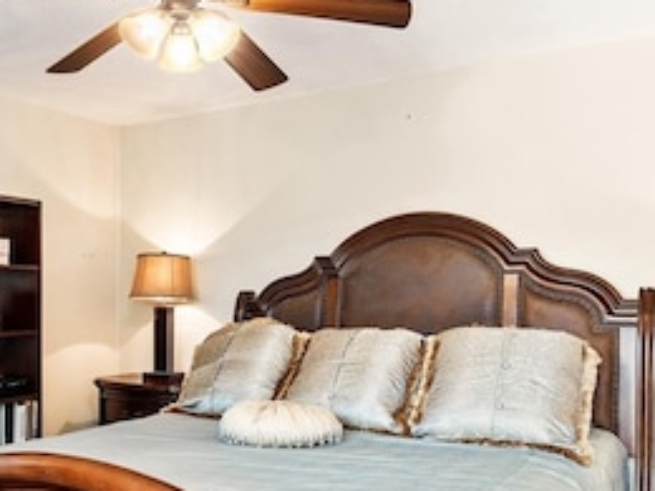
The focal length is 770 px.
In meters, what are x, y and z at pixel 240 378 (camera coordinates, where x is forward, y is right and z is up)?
(3.39, -0.40, -0.60)

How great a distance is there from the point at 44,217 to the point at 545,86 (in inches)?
111

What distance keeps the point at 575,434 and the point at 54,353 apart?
300 centimetres

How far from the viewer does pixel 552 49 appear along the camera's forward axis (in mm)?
3787

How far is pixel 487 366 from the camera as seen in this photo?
122 inches

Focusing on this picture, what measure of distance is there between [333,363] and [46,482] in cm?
156

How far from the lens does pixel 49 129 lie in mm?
4547

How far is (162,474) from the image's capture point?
228cm

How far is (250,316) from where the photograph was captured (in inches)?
170

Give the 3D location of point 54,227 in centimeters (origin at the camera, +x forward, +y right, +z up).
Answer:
(454, -167, 10)

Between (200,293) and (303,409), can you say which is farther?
(200,293)

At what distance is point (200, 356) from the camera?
3725 mm

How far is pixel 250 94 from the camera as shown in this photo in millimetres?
4394

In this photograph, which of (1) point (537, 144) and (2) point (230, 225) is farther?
(2) point (230, 225)

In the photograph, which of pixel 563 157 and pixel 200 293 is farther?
pixel 200 293

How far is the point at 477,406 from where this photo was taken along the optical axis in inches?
118

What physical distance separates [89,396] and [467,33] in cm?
305

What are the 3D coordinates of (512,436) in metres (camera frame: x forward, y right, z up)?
(2.89, 0.66, -0.71)

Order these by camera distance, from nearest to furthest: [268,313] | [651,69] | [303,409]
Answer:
[303,409], [651,69], [268,313]

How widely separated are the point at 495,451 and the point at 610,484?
0.42 meters

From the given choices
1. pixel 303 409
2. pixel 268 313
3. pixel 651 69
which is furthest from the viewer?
pixel 268 313

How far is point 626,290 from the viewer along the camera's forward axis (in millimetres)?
3601

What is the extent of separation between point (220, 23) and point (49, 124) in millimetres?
2592
